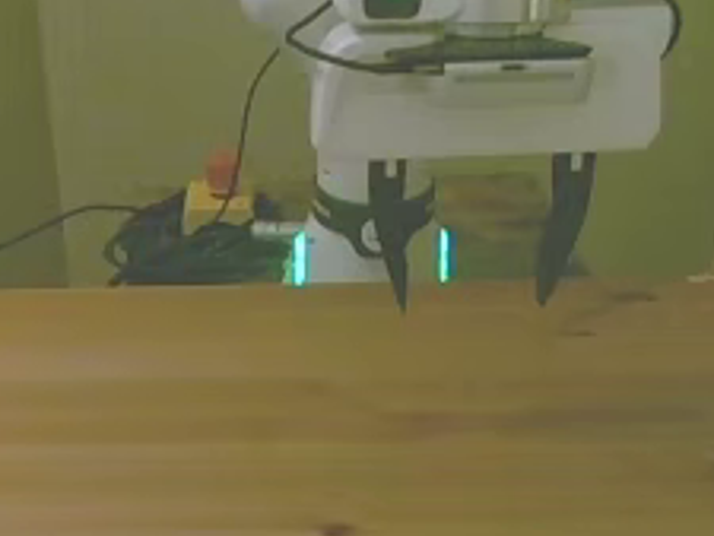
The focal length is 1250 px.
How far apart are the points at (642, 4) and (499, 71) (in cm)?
8.6
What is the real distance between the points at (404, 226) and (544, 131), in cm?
9.5
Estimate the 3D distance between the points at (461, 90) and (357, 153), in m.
0.067
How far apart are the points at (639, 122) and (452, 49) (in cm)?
11.7
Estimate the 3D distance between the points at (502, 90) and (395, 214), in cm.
9.3
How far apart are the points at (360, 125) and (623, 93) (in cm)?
14.8
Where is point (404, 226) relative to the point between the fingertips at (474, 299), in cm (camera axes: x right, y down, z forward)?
-4.9, -4.1, -3.3
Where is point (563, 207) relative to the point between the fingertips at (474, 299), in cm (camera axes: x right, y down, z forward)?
4.4, -5.2, -3.9
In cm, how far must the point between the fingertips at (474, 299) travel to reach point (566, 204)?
8.1
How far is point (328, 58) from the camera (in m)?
0.689
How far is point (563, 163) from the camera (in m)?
0.725
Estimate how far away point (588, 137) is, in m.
0.710
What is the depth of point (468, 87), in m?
0.701
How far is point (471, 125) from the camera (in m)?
0.708
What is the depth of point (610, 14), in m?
0.692
